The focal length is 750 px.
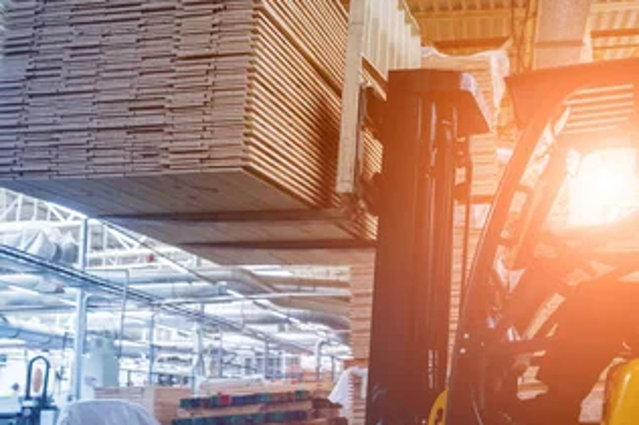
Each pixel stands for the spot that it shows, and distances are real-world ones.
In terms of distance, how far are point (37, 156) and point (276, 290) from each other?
49.6 ft

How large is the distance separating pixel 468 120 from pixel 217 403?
4742mm

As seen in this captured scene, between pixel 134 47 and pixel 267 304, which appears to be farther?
pixel 267 304

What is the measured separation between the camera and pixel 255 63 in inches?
151

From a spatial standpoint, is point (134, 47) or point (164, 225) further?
point (164, 225)

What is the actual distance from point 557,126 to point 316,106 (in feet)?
4.83

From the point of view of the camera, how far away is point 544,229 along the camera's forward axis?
11.4 ft

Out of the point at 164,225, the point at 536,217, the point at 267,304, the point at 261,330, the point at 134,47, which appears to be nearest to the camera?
the point at 536,217

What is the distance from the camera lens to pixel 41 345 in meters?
24.2

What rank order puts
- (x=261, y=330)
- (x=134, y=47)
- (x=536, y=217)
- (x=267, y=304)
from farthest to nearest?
1. (x=261, y=330)
2. (x=267, y=304)
3. (x=134, y=47)
4. (x=536, y=217)

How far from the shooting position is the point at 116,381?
855 inches

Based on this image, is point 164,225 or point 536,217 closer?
point 536,217

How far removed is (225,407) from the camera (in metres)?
7.77

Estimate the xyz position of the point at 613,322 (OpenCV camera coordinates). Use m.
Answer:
(1.34, 0.50, 3.25)

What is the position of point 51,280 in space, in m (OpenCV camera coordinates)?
(-5.19, 1.36, 15.56)

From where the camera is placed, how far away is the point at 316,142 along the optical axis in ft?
14.6

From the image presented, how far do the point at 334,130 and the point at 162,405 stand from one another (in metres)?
8.20

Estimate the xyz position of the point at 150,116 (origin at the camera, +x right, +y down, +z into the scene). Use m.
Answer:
(-0.83, -0.48, 3.94)

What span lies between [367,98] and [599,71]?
141 cm

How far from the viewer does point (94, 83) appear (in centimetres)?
412

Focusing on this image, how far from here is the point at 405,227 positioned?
155 inches

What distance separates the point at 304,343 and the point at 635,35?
20543 millimetres

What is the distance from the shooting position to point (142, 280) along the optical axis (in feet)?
62.5
